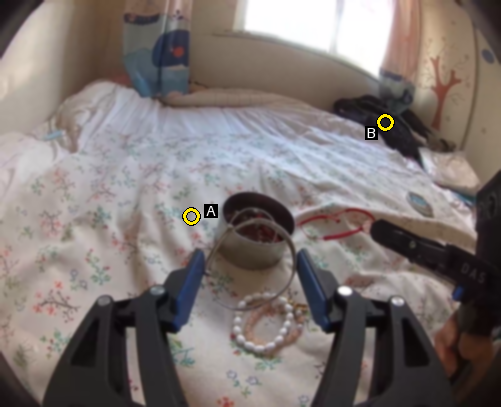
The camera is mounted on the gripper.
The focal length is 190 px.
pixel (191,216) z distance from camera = 27.0 cm
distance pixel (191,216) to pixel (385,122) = 107.1 cm
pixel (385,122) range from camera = 78.3 cm
